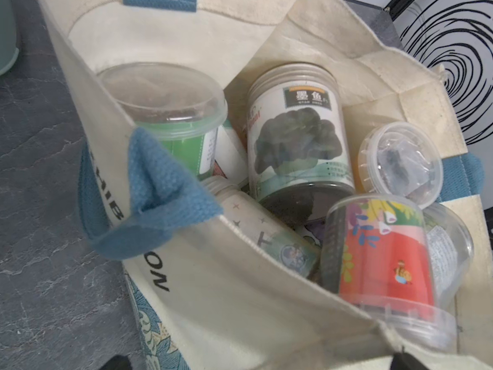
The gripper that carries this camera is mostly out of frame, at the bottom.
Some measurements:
From fingertips to the red-label jar seen at (383, 256), what's the distance? Use m. No need to be exact.
0.08 m
From fingertips to the tall dark-label jar seen at (295, 139), what's the distance? Use m. No need to be exact.
0.15 m
